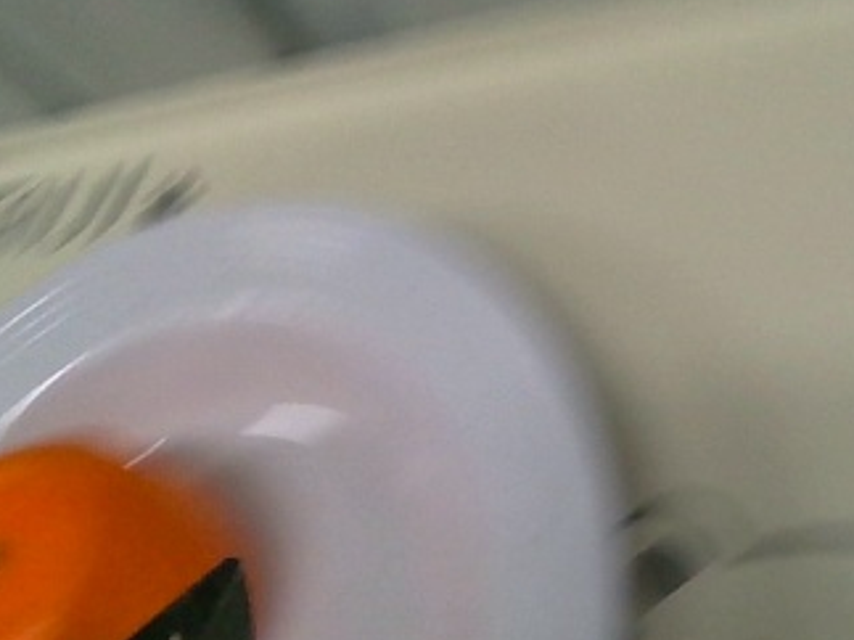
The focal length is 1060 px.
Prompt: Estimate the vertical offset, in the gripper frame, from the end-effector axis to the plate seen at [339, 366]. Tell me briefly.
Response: Move the gripper 2.6 inches down.

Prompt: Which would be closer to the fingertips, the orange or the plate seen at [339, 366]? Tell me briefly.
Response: That's the orange.

